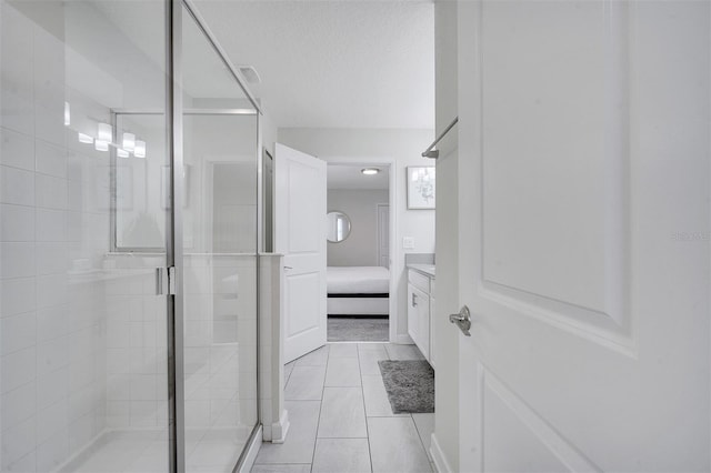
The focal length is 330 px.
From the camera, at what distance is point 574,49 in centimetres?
47

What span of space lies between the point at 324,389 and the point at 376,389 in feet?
1.29

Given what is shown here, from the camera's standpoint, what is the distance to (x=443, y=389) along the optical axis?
159 cm

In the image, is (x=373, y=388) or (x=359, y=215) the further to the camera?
(x=359, y=215)

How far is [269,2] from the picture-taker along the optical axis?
180 centimetres

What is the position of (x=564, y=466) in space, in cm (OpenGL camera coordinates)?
(31, -34, -49)

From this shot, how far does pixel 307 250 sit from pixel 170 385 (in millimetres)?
2284

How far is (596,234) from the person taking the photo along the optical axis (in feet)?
1.42

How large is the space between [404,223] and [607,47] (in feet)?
10.7

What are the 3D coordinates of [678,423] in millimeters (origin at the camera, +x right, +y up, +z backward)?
(324, -188, -331)

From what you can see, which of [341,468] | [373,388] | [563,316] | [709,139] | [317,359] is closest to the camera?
[709,139]

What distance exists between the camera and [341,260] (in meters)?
7.96

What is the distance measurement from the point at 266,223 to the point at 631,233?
3315mm

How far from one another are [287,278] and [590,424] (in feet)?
9.03

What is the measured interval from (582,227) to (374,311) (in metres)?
4.51

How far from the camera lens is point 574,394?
46 cm

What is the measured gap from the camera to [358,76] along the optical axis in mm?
2533

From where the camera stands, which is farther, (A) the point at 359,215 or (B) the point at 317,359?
(A) the point at 359,215

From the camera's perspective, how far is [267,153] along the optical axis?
3.35 metres

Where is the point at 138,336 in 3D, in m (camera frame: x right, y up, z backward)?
(-0.67, -0.31, -1.01)

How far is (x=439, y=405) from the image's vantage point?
1.65 metres

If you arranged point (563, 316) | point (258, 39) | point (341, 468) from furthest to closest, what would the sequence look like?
point (258, 39)
point (341, 468)
point (563, 316)
